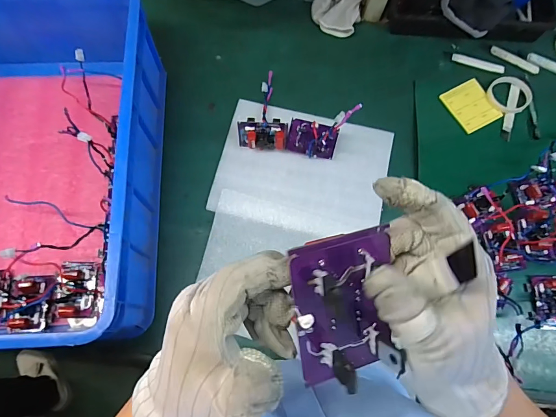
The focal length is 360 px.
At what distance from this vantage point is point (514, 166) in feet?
2.457

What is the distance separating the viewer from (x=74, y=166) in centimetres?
73.1

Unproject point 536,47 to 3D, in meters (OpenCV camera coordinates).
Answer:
(0.604, -0.377, 0.862)

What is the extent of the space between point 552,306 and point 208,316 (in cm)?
70.0

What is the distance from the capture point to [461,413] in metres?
0.212

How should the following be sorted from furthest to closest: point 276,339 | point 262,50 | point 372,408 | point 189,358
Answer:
1. point 262,50
2. point 372,408
3. point 276,339
4. point 189,358

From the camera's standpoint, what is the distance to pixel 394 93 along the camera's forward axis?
0.827 meters

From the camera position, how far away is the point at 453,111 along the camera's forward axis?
31.80 inches

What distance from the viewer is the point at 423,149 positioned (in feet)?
2.527

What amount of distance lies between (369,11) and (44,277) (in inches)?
34.88

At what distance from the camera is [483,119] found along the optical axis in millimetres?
798

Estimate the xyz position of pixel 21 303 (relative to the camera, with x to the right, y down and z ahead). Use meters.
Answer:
(-0.440, 0.163, 0.616)

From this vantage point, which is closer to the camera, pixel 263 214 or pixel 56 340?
pixel 56 340

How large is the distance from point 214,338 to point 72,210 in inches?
25.44

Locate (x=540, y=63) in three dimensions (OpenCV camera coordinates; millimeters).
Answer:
(607, -335, 852)

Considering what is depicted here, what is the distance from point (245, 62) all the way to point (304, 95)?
15.7 cm

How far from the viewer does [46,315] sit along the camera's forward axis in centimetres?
62.8

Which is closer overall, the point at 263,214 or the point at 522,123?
the point at 263,214

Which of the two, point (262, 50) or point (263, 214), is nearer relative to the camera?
point (263, 214)

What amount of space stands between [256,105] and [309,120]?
0.426 ft

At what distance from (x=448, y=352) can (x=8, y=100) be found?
94.1 centimetres

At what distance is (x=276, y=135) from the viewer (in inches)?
28.57

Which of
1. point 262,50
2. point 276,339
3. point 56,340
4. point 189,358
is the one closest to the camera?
point 189,358
